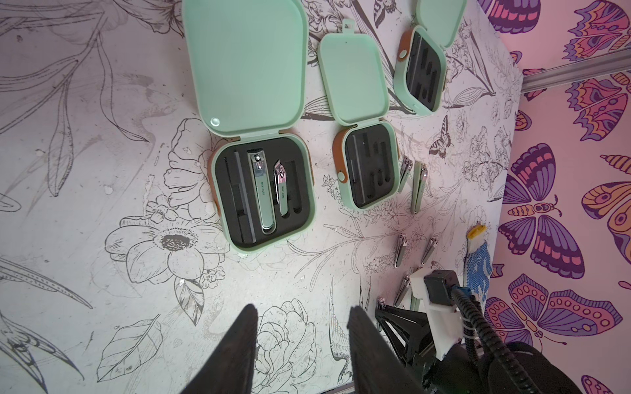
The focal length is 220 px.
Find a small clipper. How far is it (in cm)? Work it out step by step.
Position in the image: (279, 168)
Edge pixels: (279, 160), (282, 215)
Apparent span = √((282 − 279)² + (215 − 160)²) = 55 px
True span ≈ 5.8 cm
Depth = focal length × true span ÷ apparent span = 220 × 5.8 ÷ 55 = 23.2 cm
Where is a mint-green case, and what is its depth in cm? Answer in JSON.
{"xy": [439, 14], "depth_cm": 36.0}
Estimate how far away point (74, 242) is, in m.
0.172
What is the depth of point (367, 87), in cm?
30.8
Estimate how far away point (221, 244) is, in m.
0.230
